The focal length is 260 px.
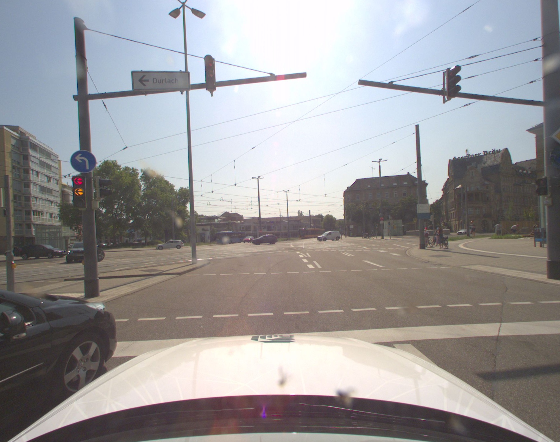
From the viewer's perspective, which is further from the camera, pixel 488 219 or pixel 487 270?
pixel 488 219

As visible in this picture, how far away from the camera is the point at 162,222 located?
64.3 metres

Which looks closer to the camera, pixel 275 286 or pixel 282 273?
pixel 275 286

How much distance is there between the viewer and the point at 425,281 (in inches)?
336

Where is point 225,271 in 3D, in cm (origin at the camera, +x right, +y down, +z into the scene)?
(-247, 224, 1159)

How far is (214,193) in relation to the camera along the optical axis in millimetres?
23343

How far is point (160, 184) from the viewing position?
71.2m

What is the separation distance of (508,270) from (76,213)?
66.6m

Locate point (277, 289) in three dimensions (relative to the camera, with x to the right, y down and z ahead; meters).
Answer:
(-0.09, 1.94, 7.48)

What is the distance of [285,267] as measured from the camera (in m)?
12.7

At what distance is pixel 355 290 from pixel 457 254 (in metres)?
12.6

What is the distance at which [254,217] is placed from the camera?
56082 millimetres

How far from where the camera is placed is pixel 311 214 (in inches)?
2233

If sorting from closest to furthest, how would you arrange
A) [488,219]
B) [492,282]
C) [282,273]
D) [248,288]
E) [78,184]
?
[248,288], [492,282], [282,273], [78,184], [488,219]

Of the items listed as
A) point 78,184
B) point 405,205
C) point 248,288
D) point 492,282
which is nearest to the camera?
point 248,288

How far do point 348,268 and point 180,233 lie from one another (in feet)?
241

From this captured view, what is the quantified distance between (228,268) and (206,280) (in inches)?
140

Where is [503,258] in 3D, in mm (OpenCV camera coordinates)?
(10860, 1853, 13264)

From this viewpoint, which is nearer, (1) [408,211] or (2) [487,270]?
(2) [487,270]

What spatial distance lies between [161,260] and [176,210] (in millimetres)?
51751

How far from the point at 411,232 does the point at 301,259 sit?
62149 millimetres

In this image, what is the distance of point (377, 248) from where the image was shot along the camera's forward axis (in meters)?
24.9

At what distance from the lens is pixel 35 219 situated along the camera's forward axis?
51599 millimetres
